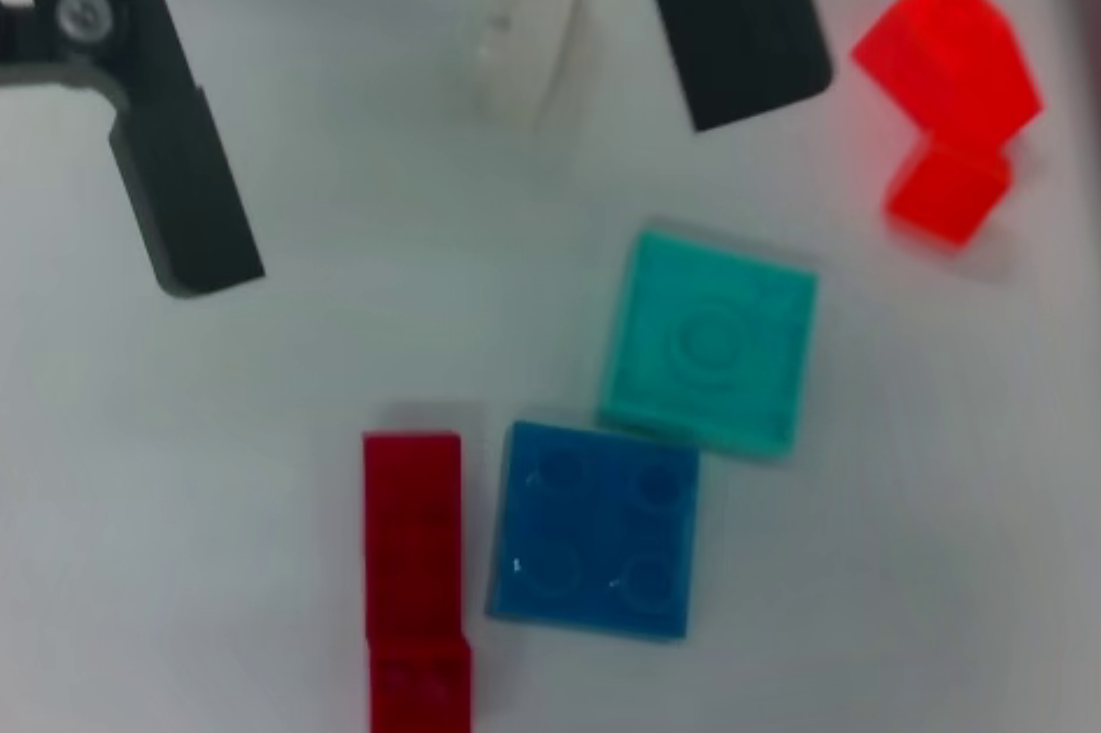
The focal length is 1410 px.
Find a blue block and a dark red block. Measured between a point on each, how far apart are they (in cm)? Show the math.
Blue block: pixel (601, 506), depth ≈ 22.7 cm
Dark red block: pixel (420, 675), depth ≈ 21.6 cm
Gap across the image ≈ 3.8 cm
Depth gap = 22.7 - 21.6 = 1.1 cm
Distance = √(gap across the image² + depth gap²) = √(3.8² + 1.1²) = 4.0 cm
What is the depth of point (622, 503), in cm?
22.7
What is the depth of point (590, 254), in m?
0.248
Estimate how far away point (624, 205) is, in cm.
25.2
